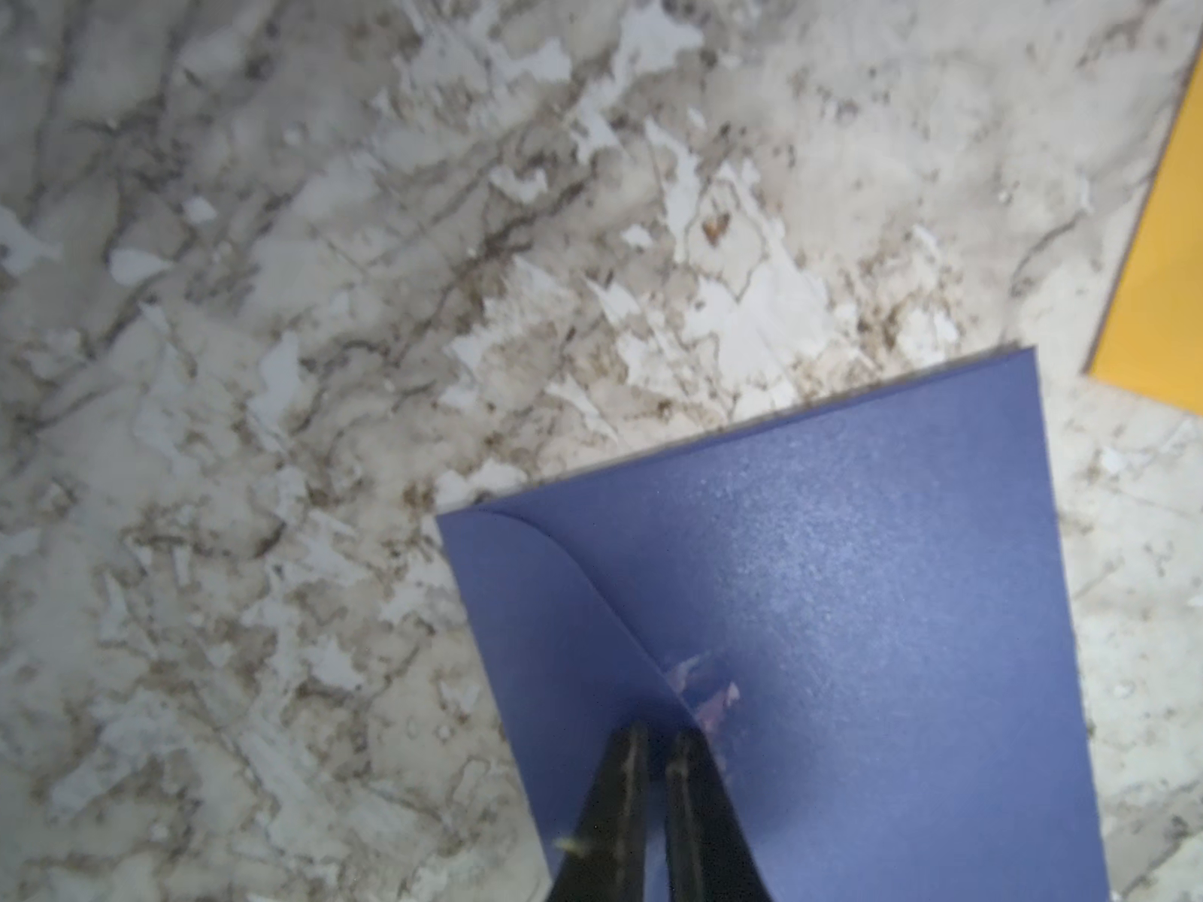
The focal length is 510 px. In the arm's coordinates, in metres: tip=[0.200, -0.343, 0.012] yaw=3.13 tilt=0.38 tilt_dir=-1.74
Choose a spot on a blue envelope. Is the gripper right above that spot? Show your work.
Blue envelope: pixel (794, 584)
Going straight down, the gripper lands at: (648, 744)
Offset right in the image: about 0.027 m
Offset up in the image: about 0.028 m
Image right, in the arm's axes = (cos(yaw), sin(yaw)) = (cos(3.13), sin(3.13)) = (-1.000, 0.012)
Image up, in the arm's axes = (-sin(yaw), cos(yaw)) = (-0.012, -1.000)
Move = offset right * image right + offset up * image up = 0.027 * (-1.000, 0.012) + 0.028 * (-0.012, -1.000) = (-0.027, -0.028) m
New position = tip + move = (0.200, -0.343) + (-0.027, -0.028) = (0.173, -0.371) m
Length of the move = sqrt((-0.027)^2 + (-0.028)^2) = 0.039 m
Lined up (within 0.02 m)? 0.039 >= 0.02, so no
